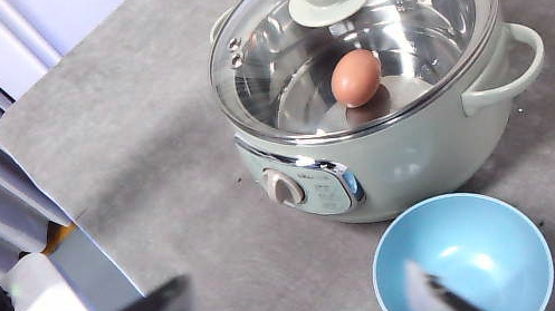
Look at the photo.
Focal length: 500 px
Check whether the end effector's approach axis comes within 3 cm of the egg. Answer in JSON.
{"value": false}
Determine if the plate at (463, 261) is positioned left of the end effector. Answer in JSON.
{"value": false}
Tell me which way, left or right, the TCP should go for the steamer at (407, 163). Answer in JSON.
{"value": "right"}
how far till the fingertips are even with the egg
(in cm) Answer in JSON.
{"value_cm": 33.9}
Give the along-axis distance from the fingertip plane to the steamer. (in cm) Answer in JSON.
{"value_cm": 23.8}
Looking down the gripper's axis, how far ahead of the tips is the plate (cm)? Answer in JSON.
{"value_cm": 23.5}
